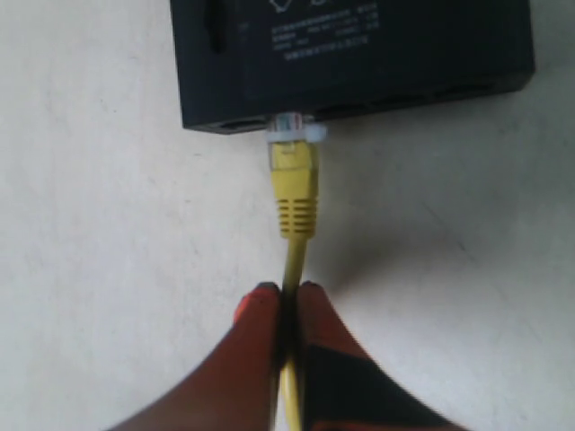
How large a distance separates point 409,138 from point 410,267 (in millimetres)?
35

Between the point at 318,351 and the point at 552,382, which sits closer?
the point at 318,351

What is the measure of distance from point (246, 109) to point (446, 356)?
0.085 meters

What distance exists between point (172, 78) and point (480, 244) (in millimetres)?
107

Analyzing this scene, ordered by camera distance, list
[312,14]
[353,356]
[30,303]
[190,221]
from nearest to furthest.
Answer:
[353,356]
[312,14]
[190,221]
[30,303]

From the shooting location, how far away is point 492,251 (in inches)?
4.53

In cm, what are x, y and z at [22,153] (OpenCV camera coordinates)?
(-10.5, -1.7, 17.8)

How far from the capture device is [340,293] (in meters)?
0.131

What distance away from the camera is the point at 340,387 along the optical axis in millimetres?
70

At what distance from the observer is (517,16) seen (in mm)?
90

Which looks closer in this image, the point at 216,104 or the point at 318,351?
the point at 318,351

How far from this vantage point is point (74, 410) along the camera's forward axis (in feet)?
0.579

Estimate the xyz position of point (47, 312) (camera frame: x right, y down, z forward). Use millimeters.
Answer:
(-95, 47, 178)

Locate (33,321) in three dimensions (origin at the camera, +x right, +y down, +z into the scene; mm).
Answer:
(-103, 51, 182)

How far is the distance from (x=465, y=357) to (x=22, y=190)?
0.559ft

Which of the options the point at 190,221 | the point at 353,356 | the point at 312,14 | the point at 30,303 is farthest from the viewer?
the point at 30,303

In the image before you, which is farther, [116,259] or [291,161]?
[116,259]

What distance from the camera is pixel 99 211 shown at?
0.161 metres

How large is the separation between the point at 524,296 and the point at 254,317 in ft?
0.230

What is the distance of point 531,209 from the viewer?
4.37 inches

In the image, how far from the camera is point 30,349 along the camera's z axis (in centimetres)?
18.4

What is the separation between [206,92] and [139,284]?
79 mm

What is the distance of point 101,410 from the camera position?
0.171m
